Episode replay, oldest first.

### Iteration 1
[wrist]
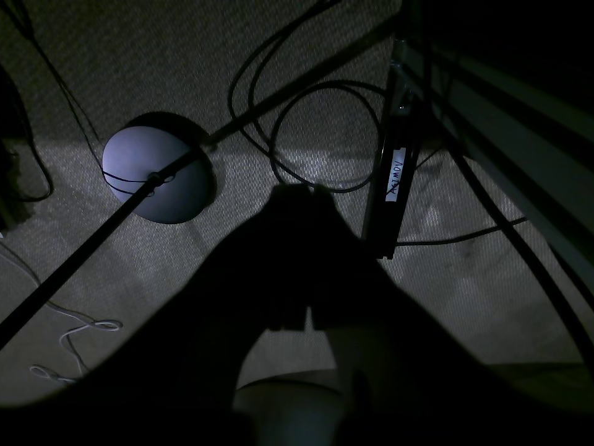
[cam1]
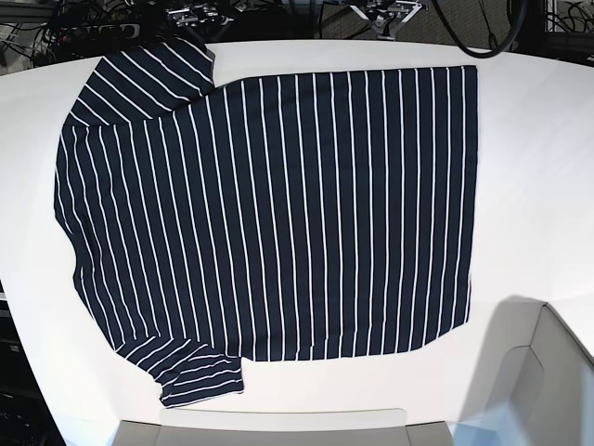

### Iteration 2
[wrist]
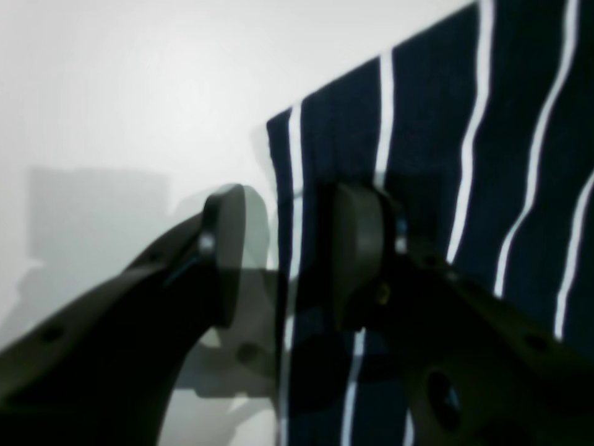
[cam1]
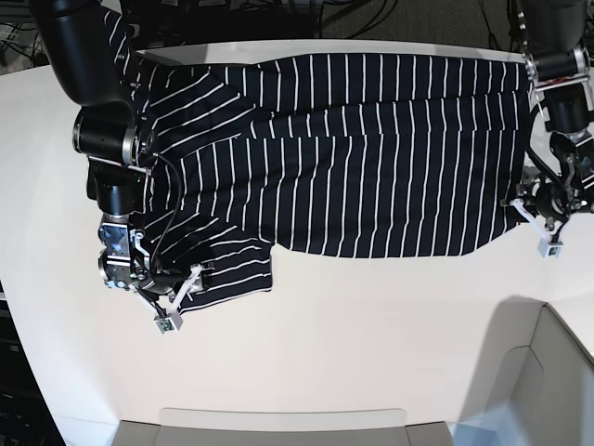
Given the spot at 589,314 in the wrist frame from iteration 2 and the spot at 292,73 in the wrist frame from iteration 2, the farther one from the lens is the spot at 589,314 in the wrist frame from iteration 2.
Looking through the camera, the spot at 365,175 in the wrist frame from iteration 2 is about 124 mm away.
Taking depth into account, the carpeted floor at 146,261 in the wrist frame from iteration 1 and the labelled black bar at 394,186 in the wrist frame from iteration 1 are 735 mm apart.
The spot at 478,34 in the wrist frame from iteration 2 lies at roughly 124 mm from the camera.
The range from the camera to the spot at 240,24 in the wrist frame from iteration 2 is 120 mm.
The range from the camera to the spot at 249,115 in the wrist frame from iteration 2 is 127 mm.
